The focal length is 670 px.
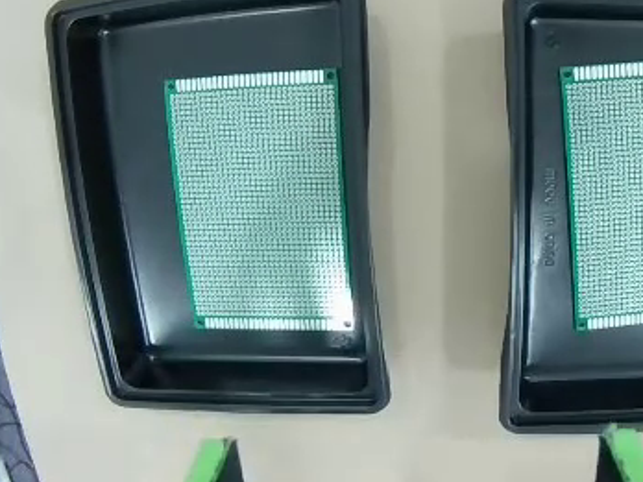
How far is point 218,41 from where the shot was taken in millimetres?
281

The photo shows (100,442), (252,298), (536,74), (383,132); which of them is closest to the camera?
(536,74)

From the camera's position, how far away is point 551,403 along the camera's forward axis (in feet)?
0.92

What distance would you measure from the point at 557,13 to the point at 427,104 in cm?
6.6

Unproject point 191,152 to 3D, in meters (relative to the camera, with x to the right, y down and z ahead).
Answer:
(-0.060, -0.040, 0.300)

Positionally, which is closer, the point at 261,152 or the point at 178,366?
the point at 261,152

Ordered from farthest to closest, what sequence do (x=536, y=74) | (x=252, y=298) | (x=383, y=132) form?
(x=252, y=298), (x=383, y=132), (x=536, y=74)

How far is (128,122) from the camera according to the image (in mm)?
301

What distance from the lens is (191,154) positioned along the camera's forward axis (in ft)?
0.98

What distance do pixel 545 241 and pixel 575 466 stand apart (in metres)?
0.13

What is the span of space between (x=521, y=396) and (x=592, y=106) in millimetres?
130

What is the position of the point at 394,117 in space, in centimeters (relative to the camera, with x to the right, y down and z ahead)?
(3.0, -5.3, 27.9)

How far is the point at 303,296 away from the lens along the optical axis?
0.31 meters

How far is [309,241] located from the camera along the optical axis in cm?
30.1

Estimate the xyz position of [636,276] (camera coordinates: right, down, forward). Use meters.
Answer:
(0.142, 0.016, 0.277)

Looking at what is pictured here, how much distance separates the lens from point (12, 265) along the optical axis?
0.34 meters

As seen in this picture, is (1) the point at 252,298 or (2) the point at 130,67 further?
(1) the point at 252,298

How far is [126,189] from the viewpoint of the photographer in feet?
1.02

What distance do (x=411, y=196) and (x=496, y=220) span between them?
0.04 meters

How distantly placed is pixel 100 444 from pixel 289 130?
0.722 feet

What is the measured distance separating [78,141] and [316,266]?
12.2cm

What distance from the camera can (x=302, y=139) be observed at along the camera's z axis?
287mm

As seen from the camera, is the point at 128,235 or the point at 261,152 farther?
the point at 128,235
